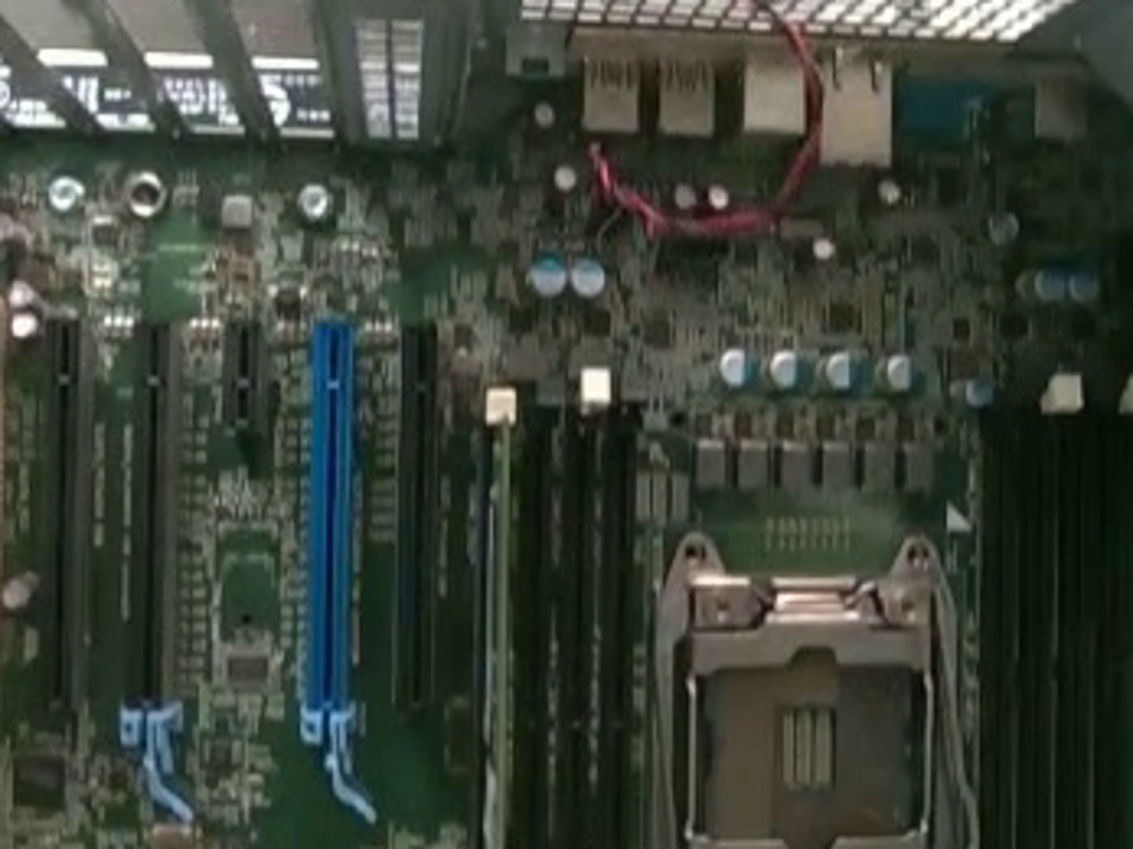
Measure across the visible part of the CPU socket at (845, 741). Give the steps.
True size ≈ 6.6 cm
Endpoints: (678, 753), (939, 735)
Size in the image = √((939 − 678)² + (753 − 735)²) = 262 px
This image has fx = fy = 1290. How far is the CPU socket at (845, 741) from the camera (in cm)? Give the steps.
Distance = focal length × true size / size in the image = 1290 × 6.6 / 262 = 32.5 cm
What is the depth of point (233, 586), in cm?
30.6
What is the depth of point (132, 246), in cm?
30.7
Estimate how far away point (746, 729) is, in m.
0.313
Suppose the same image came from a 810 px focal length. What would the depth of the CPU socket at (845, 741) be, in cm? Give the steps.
Distance = focal length × true size / size in the image = 810 × 6.6 / 262 = 20.4 cm
